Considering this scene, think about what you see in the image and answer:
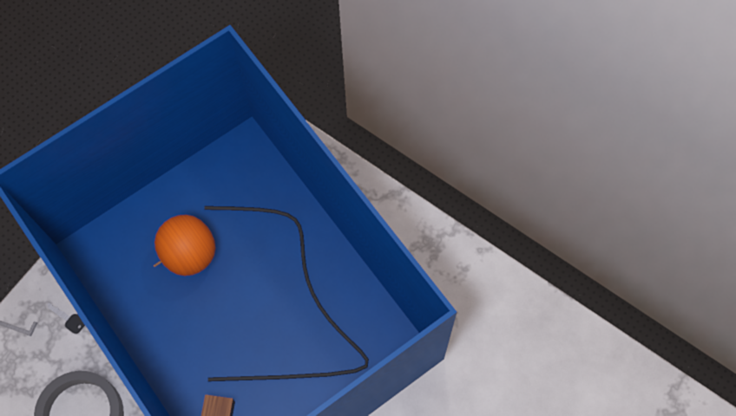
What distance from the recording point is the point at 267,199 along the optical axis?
4.236 ft

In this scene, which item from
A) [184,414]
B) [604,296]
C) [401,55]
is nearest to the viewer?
[184,414]

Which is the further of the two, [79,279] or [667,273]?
[667,273]

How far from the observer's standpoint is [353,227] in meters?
1.19

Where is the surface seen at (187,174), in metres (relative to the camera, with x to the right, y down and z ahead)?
(-0.226, -0.042, 1.304)

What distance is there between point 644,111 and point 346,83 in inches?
27.60

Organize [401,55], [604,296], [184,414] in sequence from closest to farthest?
1. [184,414]
2. [401,55]
3. [604,296]

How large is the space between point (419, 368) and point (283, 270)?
0.706 feet

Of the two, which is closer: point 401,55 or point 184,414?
point 184,414

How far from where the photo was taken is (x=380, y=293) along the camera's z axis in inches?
49.11

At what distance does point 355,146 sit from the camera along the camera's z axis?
203.5cm

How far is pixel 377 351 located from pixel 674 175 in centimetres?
51.1

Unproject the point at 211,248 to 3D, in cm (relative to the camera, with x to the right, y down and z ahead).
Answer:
(-18.4, 4.7, 121.9)

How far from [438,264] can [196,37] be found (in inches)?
41.39

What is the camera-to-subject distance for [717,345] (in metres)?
1.82

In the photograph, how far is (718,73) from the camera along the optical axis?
1.19 m

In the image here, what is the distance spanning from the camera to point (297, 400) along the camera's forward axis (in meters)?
1.20

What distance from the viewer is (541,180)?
5.659ft

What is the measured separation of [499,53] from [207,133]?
44.2cm

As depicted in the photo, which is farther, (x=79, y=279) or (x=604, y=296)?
(x=604, y=296)

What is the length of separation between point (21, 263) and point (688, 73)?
1294 mm

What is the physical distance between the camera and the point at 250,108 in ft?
4.29

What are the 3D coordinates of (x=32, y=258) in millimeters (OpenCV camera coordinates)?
(-633, 96, 1961)
